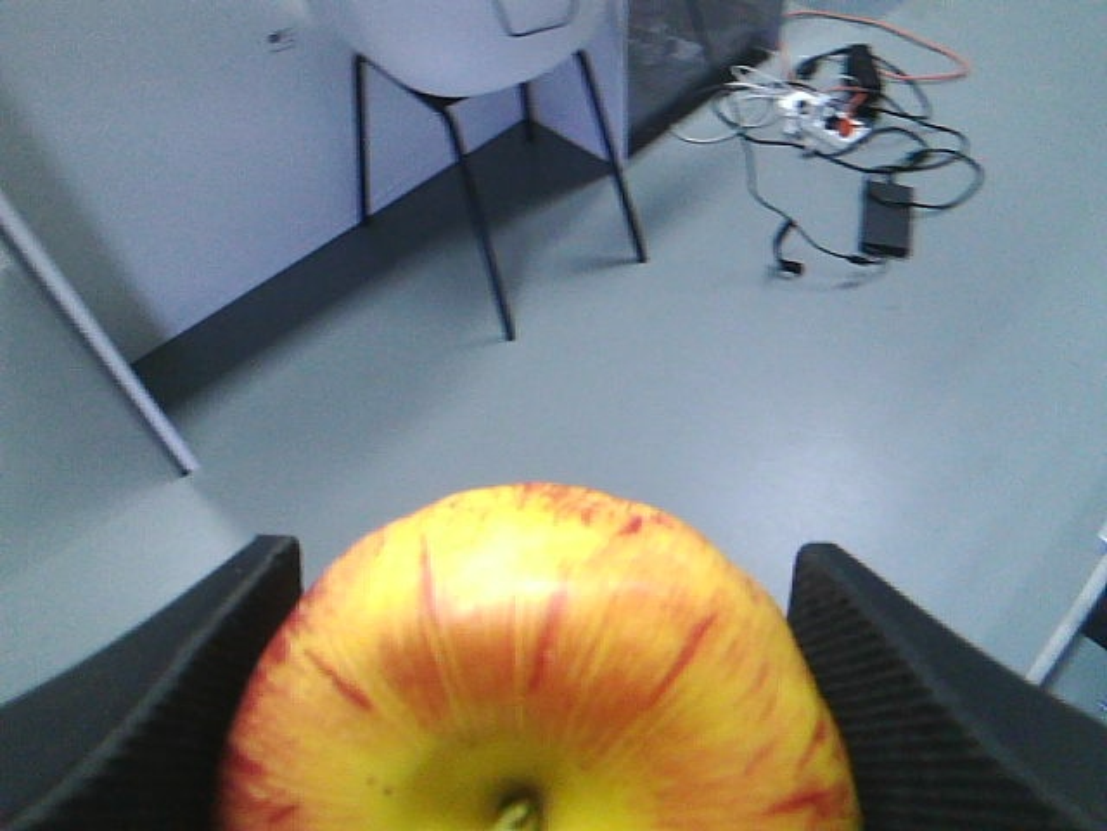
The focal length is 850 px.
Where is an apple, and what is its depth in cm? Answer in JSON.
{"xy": [537, 657], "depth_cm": 9.0}
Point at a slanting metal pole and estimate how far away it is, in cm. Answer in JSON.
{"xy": [31, 255], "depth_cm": 112.8}
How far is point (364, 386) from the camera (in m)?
1.651
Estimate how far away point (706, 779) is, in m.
0.089
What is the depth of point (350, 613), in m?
0.096
